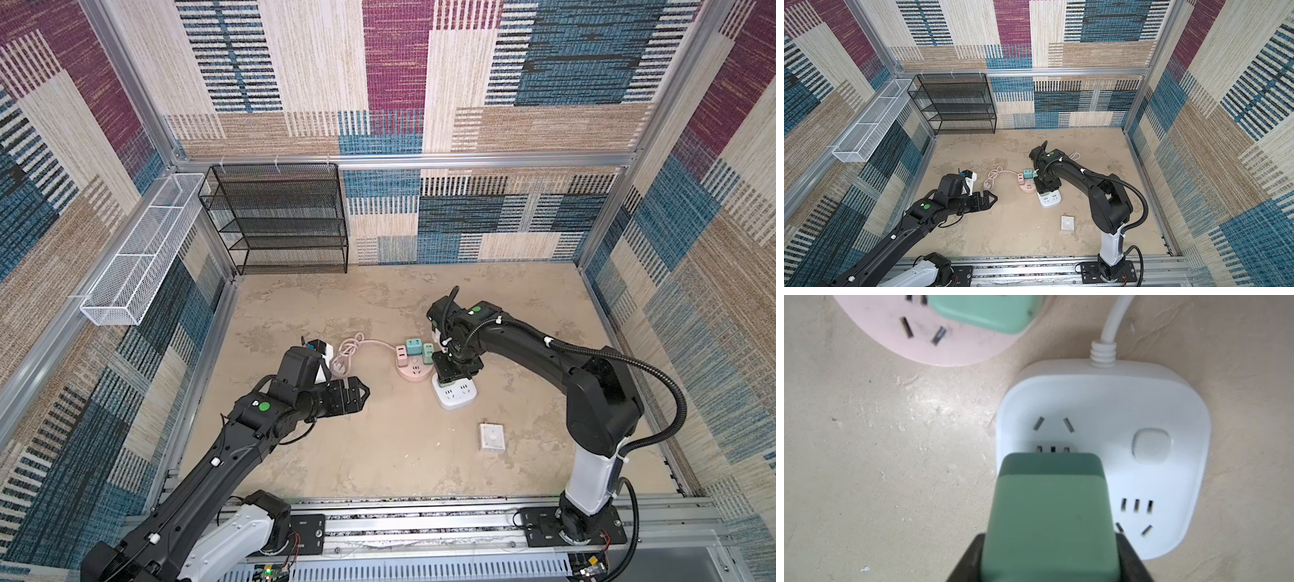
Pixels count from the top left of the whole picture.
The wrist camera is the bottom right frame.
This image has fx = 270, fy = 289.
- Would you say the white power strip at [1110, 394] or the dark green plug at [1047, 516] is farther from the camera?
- The white power strip, I'd say.
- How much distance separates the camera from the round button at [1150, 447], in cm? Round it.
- About 12cm.
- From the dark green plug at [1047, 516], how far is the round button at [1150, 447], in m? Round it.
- Roughly 0.06m in a straight line.
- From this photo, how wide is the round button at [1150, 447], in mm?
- Somewhere near 17mm.
